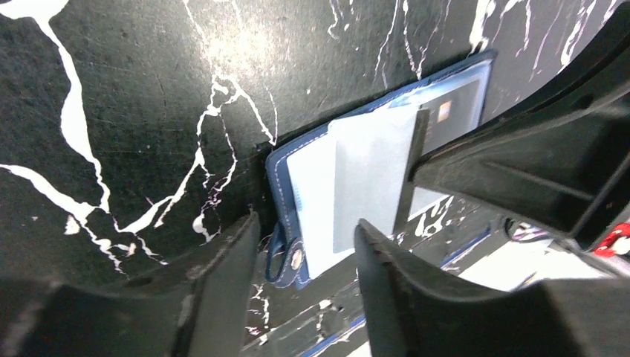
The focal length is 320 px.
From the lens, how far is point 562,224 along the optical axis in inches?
6.27

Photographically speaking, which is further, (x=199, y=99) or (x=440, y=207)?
(x=440, y=207)

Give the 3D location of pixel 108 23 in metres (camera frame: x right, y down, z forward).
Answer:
(-0.055, -0.043, 0.086)

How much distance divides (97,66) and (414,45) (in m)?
0.134

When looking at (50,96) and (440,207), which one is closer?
(50,96)

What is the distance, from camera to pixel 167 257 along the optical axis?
13.8 centimetres

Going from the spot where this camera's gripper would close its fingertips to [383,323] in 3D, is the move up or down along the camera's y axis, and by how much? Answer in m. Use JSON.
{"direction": "down", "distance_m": 0.020}

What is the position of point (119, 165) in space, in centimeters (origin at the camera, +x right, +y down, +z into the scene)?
(-6.4, -0.5, 10.7)

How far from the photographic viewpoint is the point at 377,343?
3.72 inches

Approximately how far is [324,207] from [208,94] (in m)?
0.082

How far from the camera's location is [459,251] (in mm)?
367

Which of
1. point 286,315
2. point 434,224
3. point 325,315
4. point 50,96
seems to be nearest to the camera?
point 50,96

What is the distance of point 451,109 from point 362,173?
0.072 m

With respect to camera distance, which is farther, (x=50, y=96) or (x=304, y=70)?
(x=304, y=70)

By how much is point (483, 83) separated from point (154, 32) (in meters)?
0.188

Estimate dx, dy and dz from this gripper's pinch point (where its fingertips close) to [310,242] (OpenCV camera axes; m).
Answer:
(0.003, 0.015, 0.026)

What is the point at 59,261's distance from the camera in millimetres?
113

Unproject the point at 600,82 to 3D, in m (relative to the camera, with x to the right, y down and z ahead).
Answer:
(0.120, -0.041, 0.130)

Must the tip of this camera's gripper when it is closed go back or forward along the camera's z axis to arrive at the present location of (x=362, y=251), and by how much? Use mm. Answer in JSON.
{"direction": "back", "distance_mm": 33}

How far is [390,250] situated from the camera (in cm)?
9.9

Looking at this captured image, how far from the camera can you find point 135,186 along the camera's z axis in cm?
11.4

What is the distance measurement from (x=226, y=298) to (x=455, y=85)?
166mm

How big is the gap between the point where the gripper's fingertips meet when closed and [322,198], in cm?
1.8

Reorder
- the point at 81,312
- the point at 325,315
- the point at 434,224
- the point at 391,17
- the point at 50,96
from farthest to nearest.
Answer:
1. the point at 434,224
2. the point at 325,315
3. the point at 391,17
4. the point at 50,96
5. the point at 81,312

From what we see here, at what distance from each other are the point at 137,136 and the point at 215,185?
0.120 feet

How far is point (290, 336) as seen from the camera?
0.245 metres

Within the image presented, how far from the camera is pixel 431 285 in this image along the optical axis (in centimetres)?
6.8
